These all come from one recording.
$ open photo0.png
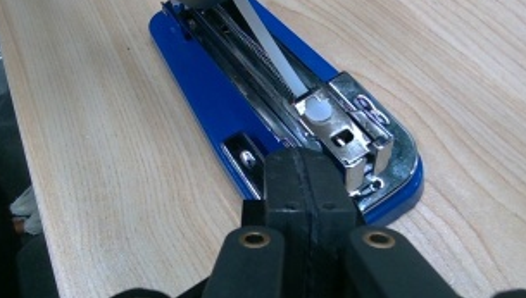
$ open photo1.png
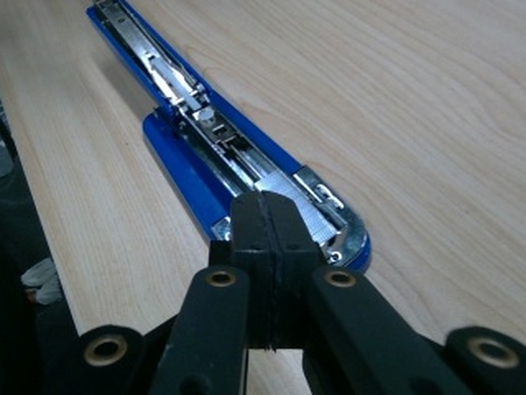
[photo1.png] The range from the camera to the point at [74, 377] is 4.8 centimeters.
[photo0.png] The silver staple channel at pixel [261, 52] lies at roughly 12.6 centimeters from the camera.
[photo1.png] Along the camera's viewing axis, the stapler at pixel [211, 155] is 15.9 centimeters out.
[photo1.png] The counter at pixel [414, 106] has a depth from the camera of 20.5 centimeters.
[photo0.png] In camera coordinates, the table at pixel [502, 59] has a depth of 15.0 centimeters.
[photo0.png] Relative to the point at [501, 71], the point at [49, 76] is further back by 3.0 centimeters.
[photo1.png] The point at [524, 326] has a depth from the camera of 14.2 centimeters.
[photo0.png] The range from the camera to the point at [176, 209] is 13.3 centimeters.
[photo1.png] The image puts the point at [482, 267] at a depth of 15.5 centimeters.
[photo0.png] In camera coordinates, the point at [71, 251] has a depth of 12.9 centimeters.
